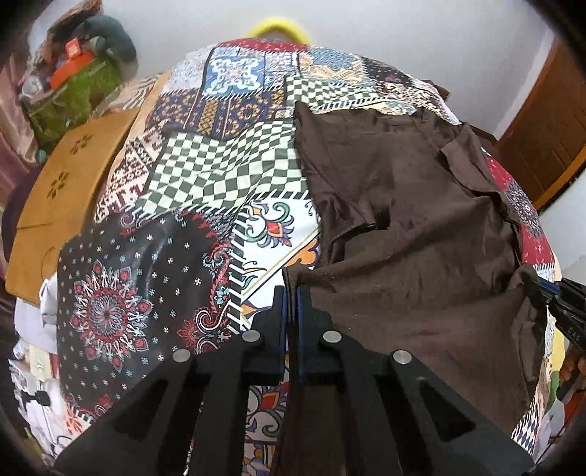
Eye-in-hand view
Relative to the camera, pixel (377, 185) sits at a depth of 20 centimeters.
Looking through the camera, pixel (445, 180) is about 22 centimeters away.
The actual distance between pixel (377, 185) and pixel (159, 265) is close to 22 centimeters.
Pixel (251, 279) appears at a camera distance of 17 centimeters.
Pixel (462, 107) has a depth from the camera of 124 centimeters.
